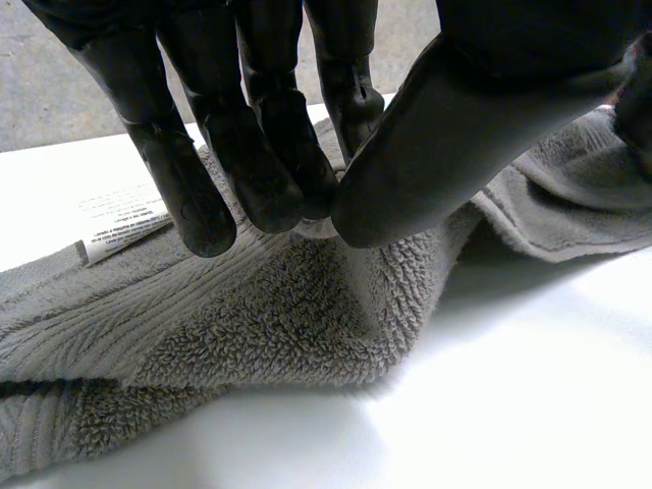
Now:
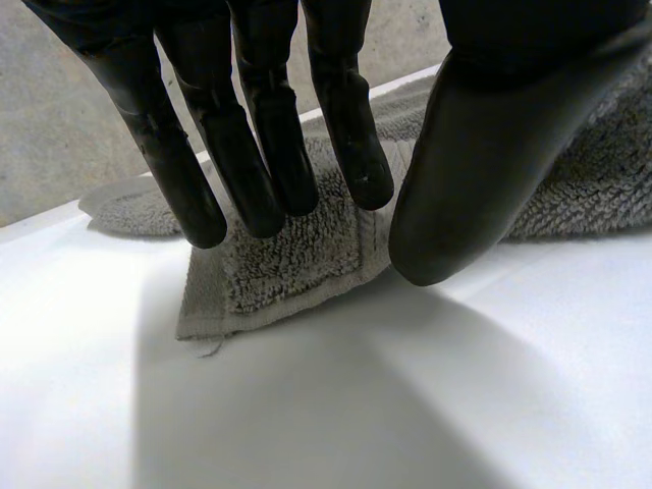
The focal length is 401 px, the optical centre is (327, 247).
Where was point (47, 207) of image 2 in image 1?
out of view
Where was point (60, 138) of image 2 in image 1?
out of view
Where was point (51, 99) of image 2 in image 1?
out of view
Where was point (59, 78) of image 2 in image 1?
out of view
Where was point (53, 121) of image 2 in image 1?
out of view
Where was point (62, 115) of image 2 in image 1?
out of view
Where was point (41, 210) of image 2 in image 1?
out of view
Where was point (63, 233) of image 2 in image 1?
out of view
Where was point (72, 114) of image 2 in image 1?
out of view
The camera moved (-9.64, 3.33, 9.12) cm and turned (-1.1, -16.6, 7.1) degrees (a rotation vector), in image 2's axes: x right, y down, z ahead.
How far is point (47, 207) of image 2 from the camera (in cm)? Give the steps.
Same point in image 1: out of view, so can't triangulate
Depth by eye ≈ 53.0 cm
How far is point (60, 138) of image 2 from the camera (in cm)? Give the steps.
Same point in image 1: out of view, so can't triangulate
Depth by eye ≈ 51.5 cm
